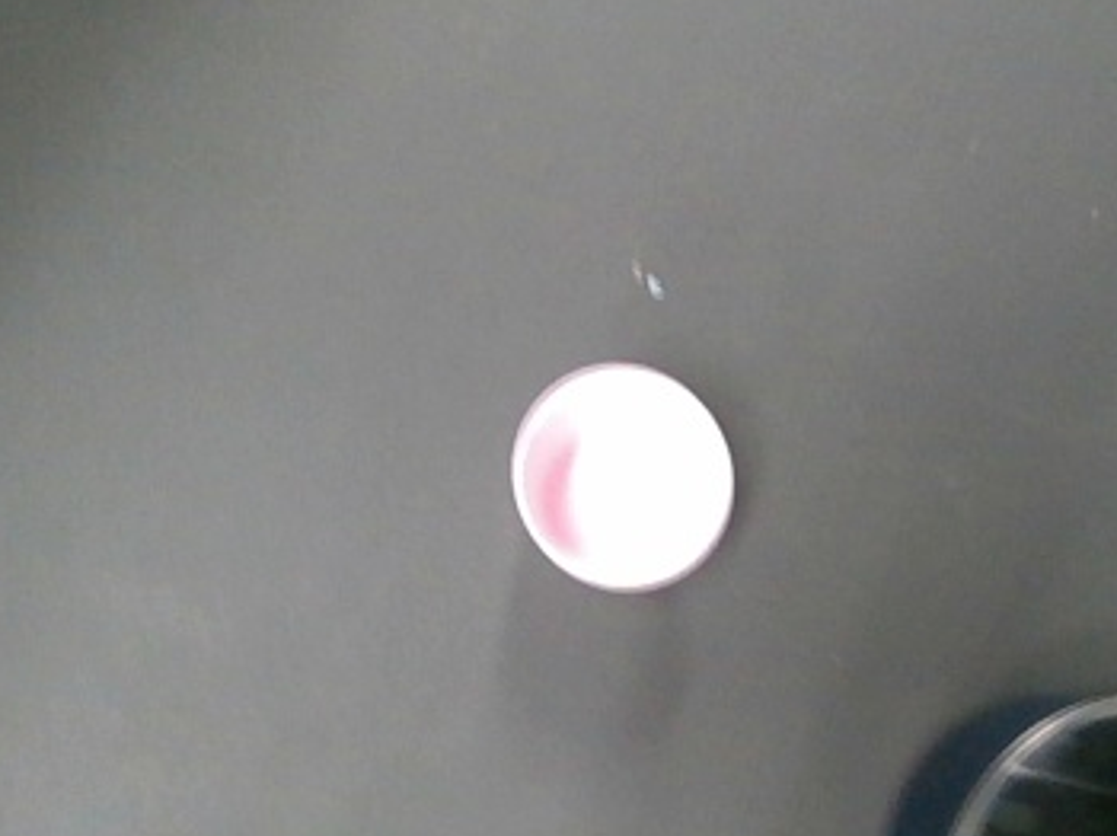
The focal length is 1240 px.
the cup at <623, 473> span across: 7.8 centimeters
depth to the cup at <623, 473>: 44.2 centimeters
